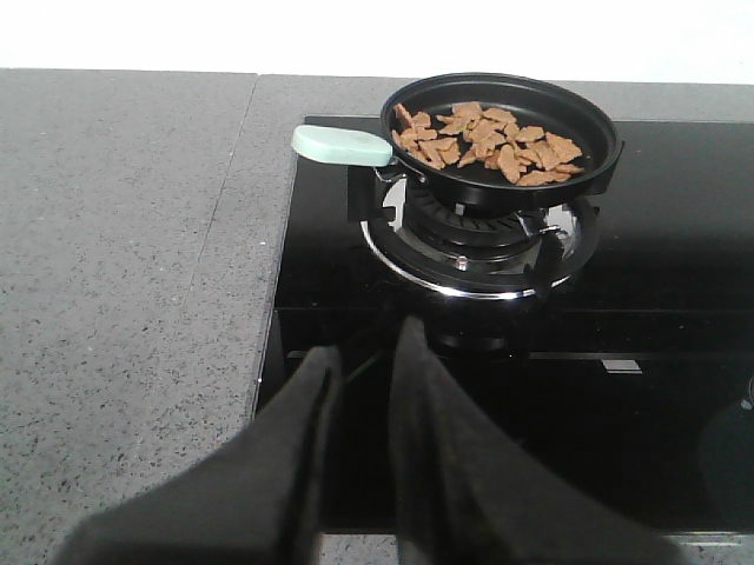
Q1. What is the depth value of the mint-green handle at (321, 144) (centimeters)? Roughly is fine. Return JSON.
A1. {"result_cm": 31}

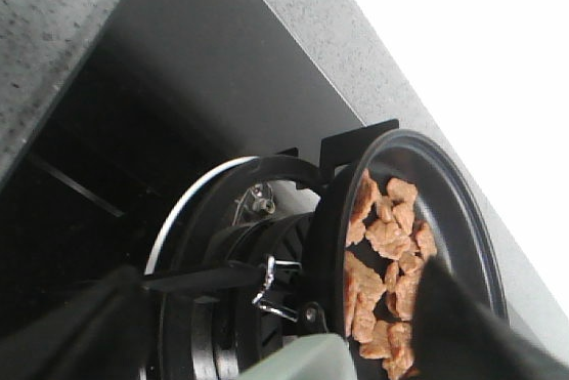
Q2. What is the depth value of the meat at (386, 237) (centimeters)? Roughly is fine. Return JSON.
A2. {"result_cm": 23}

